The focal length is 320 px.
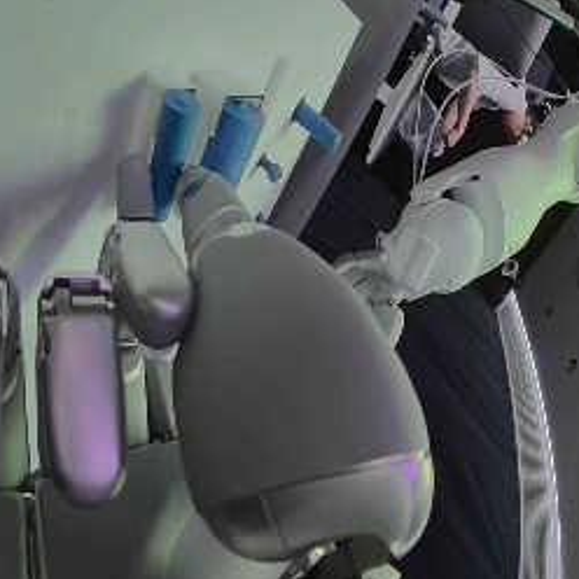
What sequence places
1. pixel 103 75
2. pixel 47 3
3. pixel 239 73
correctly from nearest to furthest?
pixel 47 3 → pixel 103 75 → pixel 239 73

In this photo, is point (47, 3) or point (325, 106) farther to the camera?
point (325, 106)

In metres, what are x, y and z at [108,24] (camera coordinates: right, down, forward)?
(-0.055, -0.070, 0.075)

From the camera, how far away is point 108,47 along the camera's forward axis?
80 millimetres

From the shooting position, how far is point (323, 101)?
0.32 m

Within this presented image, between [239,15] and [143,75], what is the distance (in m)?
0.06

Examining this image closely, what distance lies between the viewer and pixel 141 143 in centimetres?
12.2

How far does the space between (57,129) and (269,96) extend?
152mm

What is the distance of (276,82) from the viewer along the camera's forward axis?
0.664ft

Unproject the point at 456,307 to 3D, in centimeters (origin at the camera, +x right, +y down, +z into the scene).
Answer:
(128.1, 12.2, 230.8)

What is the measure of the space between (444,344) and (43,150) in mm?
2140

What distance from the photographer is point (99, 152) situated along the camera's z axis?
10.4 centimetres

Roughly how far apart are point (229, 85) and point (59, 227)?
0.360ft

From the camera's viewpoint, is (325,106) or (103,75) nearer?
(103,75)

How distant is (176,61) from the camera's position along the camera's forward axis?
113 mm

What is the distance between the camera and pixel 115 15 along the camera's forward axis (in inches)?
2.96

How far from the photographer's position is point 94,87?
8.5cm

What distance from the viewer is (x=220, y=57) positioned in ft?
0.45

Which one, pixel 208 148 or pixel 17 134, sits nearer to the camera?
pixel 17 134

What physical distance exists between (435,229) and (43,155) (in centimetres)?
36.9

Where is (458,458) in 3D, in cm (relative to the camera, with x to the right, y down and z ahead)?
(94.0, 71.5, 155.0)

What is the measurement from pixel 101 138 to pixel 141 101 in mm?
21

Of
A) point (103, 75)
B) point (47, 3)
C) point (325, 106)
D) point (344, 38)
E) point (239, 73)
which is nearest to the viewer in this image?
point (47, 3)
